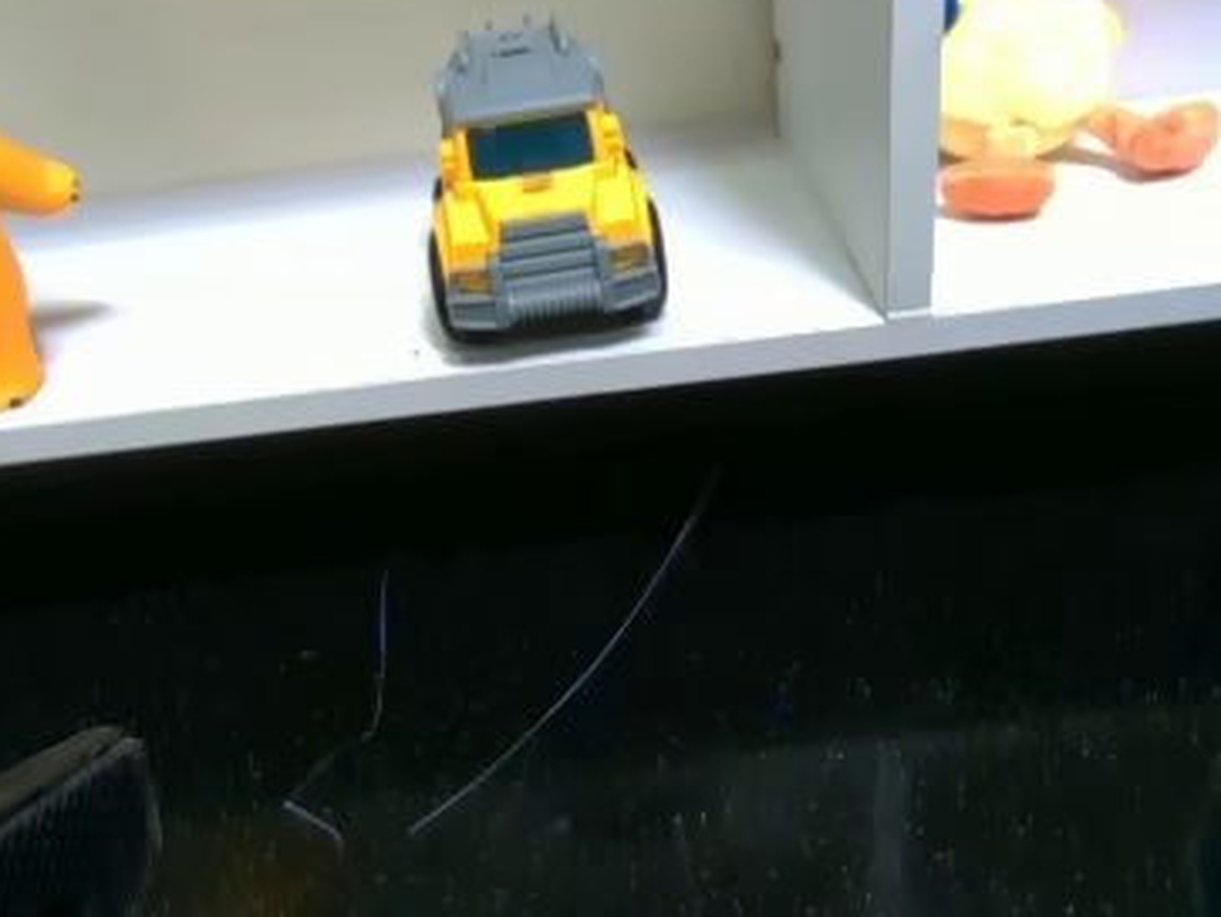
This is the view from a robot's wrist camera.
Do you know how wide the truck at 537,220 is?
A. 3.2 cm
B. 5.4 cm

B

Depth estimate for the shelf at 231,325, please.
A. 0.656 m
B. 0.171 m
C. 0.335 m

C

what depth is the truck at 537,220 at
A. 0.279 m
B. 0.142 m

A

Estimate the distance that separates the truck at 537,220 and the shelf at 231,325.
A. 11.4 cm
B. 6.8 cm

A

